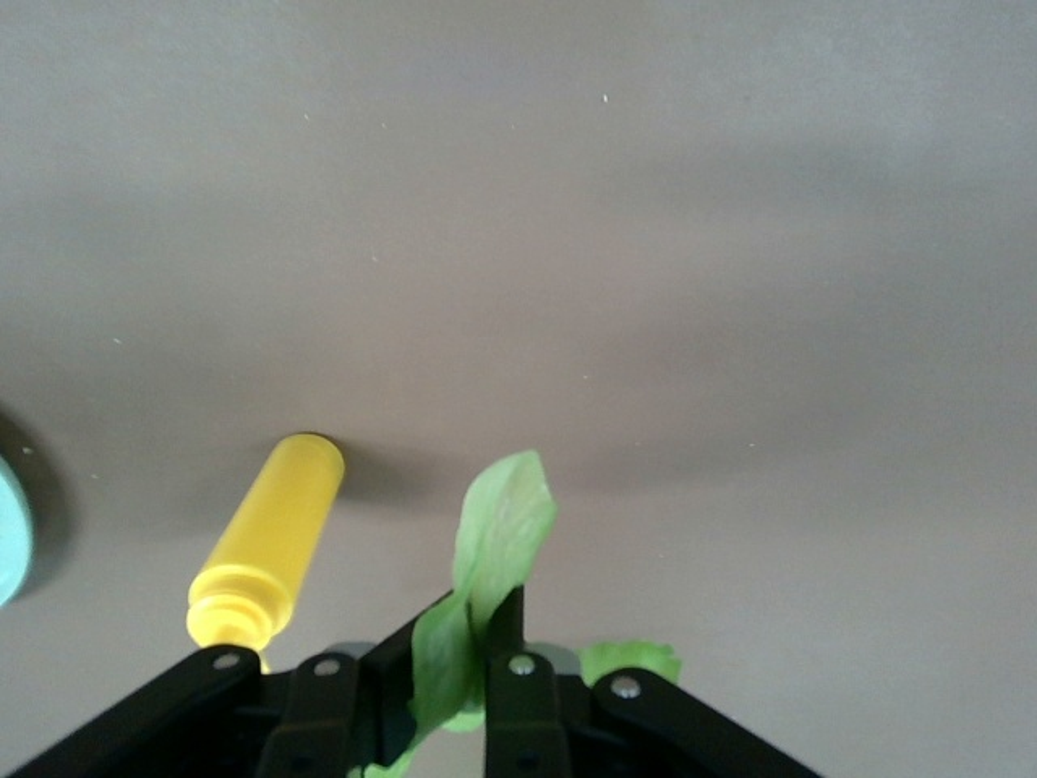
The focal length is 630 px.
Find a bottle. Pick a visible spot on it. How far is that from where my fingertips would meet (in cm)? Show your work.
Where the fingertips would meet: at (481, 620), depth ~ 16.4 cm
Bottle: at (243, 595), depth ~ 28.0 cm
Ahead = object depth - fingertip depth = 28.0 - 16.4 = 11.6 cm
Right of the fingertips ~ -11.4 cm
Down from the fingertips ~ 3.2 cm
Straight-line distance = sqrt(ahead**2 + right**2 + down**2) = sqrt(11.6**2 + (-11.4)**2 + 3.2**2) = 16.6 cm
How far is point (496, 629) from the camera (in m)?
0.13
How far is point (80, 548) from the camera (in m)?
0.44
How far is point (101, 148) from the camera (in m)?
0.33
